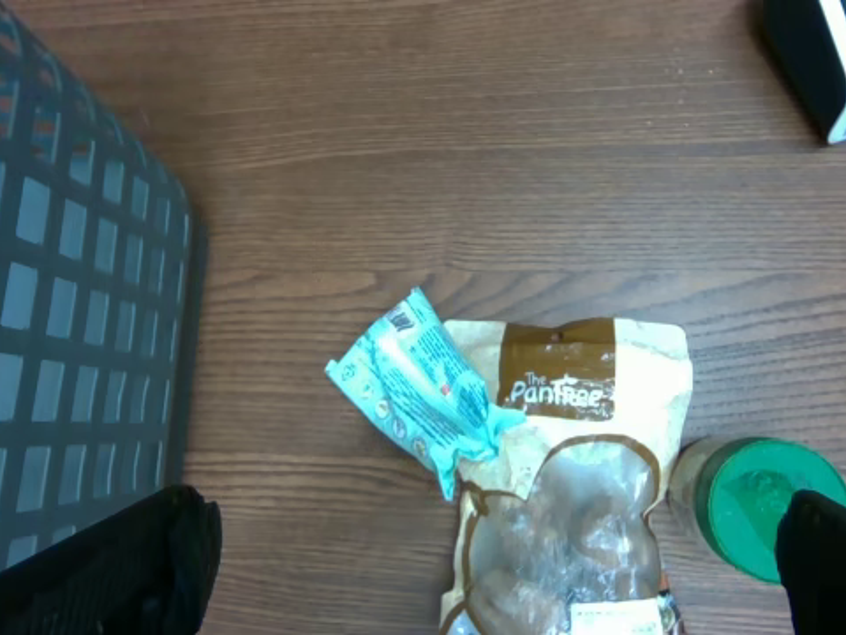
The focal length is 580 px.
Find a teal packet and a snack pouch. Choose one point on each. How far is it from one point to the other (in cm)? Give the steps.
Teal packet: at (404, 376), depth ≈ 33.5 cm
Snack pouch: at (557, 558), depth ≈ 31.2 cm
Gap across the image ≈ 13.0 cm
Depth gap = 33.5 - 31.2 = 2.3 cm
Straight-line distance = sqrt(gap across the image^2 + depth gap^2) = sqrt(13.0^2 + 2.3^2) = 13.2 cm
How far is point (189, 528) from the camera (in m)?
0.093
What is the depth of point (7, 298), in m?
0.218
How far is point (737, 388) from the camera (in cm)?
35.3
